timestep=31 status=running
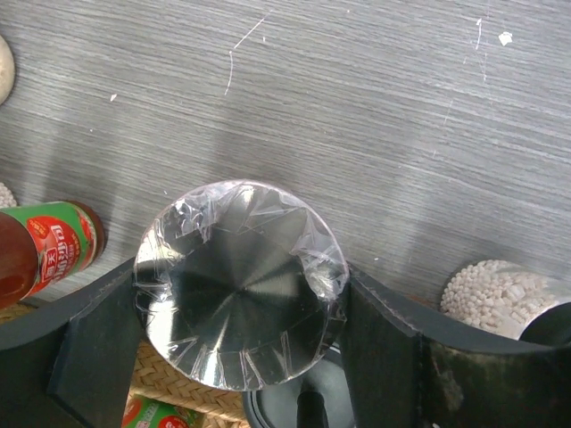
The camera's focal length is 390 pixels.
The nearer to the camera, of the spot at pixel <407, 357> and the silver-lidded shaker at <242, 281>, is the spot at pixel <407, 357>.
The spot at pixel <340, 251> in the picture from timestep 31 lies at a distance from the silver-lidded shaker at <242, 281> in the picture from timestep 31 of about 3.1 cm.
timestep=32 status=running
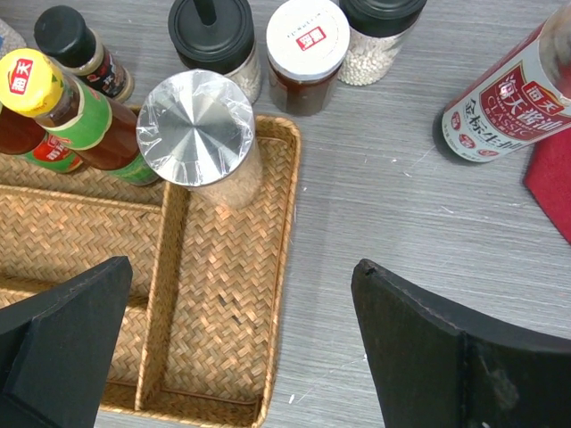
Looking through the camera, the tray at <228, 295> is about 36.0 cm away.
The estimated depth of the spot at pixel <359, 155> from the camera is 37.6 cm.
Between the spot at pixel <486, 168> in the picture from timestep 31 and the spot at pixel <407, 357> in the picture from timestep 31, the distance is 22.4 cm.
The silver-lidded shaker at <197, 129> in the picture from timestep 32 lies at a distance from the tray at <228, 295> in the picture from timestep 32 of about 19.1 cm.
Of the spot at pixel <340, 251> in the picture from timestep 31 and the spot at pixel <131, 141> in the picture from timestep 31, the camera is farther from the spot at pixel <131, 141> in the picture from timestep 31.
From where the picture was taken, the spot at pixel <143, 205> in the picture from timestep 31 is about 26.9 cm away.
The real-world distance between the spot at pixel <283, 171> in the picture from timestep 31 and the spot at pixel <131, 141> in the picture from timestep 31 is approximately 10.9 cm.
